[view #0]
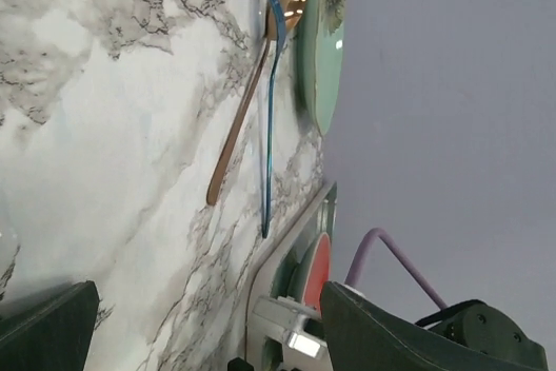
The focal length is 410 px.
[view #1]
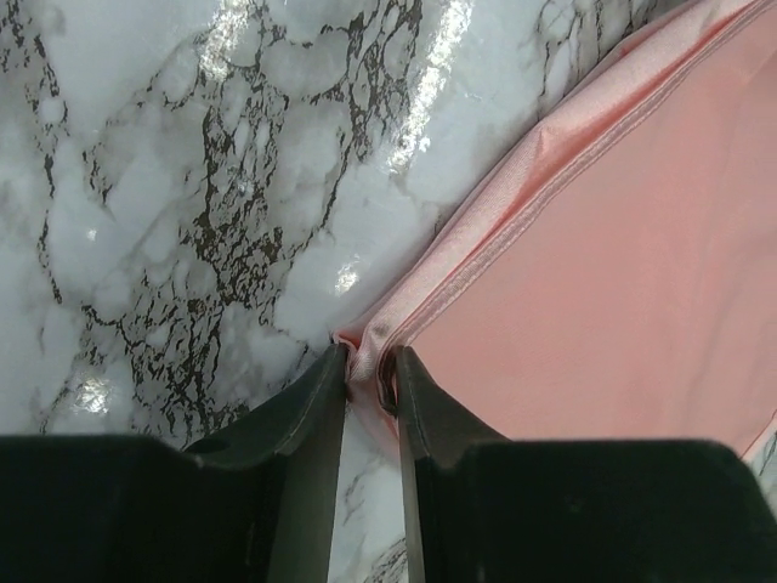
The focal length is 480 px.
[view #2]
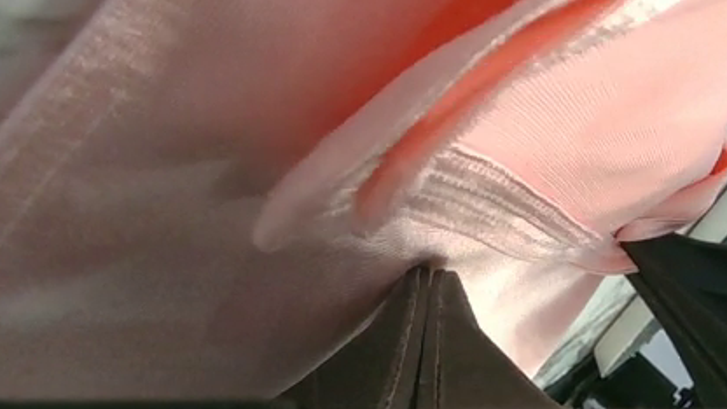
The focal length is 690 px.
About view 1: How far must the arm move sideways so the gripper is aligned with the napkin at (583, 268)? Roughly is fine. For the napkin at (583, 268): 8 cm to the right.
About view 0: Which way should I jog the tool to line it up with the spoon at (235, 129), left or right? Pretty sure it's right.
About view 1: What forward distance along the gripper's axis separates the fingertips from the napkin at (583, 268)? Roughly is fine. That'd be 4 cm.
